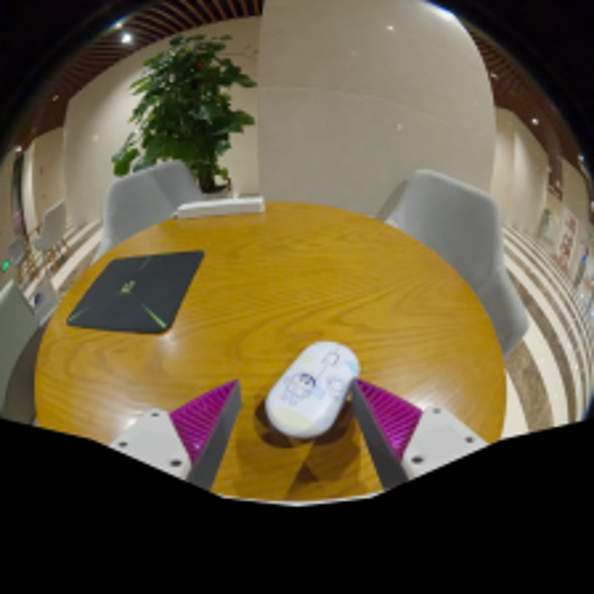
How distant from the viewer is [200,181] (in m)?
1.558

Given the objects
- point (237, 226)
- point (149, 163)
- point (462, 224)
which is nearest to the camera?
point (237, 226)

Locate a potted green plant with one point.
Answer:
[189,107]

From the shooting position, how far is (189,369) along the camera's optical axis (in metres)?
0.217

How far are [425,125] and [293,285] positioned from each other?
1.136 m

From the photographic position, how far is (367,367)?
226 mm

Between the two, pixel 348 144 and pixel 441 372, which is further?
pixel 348 144

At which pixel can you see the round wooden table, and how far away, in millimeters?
(293, 279), 339 millimeters

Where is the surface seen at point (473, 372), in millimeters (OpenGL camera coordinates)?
(214, -93, -208)

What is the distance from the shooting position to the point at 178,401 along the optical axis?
0.188m

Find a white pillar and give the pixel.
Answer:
(340, 102)

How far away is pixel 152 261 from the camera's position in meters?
0.379

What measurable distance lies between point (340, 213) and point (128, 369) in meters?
0.558

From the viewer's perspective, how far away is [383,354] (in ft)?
0.784

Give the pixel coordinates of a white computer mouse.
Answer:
(311, 388)

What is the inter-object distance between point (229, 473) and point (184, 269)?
1.045 ft

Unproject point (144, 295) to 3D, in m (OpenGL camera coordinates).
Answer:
(-0.236, 0.001, -0.303)

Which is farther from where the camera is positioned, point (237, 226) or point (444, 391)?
point (237, 226)

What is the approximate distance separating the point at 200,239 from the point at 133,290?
0.180 m

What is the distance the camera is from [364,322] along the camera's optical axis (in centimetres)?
27.5

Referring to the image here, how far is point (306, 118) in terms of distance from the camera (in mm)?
762
